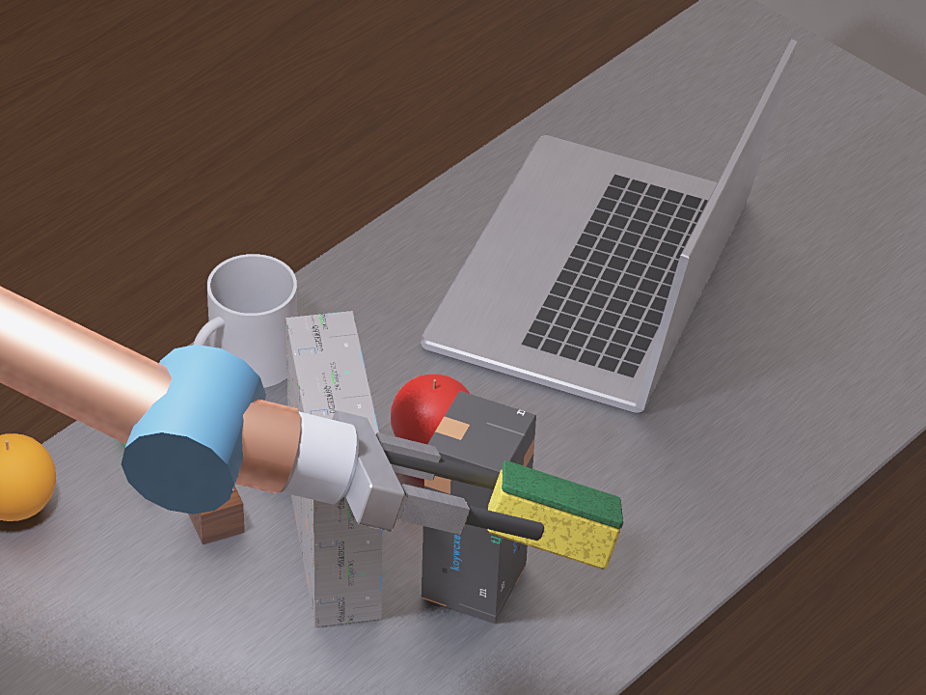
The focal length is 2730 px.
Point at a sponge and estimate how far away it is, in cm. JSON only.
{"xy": [561, 514], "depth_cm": 203.3}
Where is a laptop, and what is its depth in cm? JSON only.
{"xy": [597, 264], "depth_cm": 264.3}
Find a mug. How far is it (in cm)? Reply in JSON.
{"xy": [252, 313], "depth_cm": 256.8}
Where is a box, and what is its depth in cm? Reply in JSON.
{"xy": [476, 555], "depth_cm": 228.6}
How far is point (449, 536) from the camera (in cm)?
228.3
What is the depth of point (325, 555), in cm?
226.5
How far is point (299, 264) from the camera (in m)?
3.783
